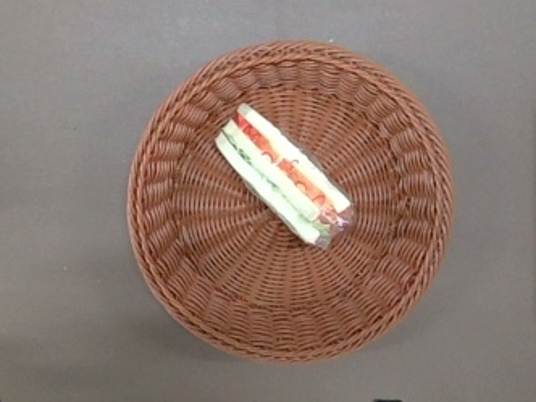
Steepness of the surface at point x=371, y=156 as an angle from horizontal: 2 deg
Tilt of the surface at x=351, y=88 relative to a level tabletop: 62 deg
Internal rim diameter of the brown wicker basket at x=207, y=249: 10.8 in
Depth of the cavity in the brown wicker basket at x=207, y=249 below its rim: 1.9 in
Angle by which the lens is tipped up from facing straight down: 8 deg
